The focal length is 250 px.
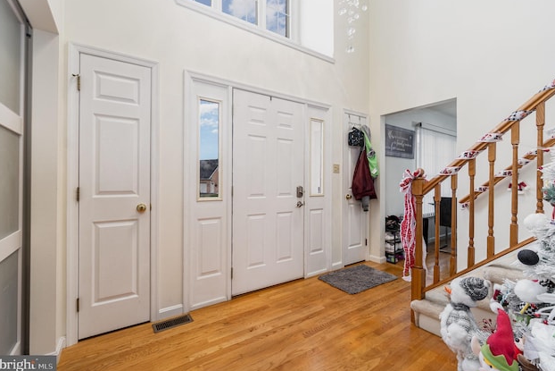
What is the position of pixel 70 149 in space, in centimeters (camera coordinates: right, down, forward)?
(-147, -25, 182)

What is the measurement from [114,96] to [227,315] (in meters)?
2.01

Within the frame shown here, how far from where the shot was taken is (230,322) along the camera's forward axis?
6.90ft

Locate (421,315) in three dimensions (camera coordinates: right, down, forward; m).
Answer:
(1.12, 1.01, 1.96)

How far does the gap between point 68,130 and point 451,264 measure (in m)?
3.04

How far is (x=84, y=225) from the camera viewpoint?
1.87 metres

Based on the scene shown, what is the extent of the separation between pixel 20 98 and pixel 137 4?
3.76 feet

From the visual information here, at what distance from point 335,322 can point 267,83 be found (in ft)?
7.82

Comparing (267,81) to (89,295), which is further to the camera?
(267,81)

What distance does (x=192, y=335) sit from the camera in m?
1.92

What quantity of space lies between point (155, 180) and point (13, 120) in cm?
88

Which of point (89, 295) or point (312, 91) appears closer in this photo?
point (89, 295)

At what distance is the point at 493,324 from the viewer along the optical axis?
1637 mm

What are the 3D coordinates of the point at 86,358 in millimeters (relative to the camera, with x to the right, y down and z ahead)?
(-1254, 1130, 1680)

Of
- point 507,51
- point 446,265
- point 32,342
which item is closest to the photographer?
point 32,342

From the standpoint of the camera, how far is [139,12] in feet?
6.76

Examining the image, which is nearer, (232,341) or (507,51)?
(232,341)

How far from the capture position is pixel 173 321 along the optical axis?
2108 mm

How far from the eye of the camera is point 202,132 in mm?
2376

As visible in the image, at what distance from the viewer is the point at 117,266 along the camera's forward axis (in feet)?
6.51

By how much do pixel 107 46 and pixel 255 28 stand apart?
140cm

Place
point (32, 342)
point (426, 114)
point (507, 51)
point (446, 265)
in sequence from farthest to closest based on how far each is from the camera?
1. point (426, 114)
2. point (446, 265)
3. point (507, 51)
4. point (32, 342)

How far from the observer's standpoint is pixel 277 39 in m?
2.79
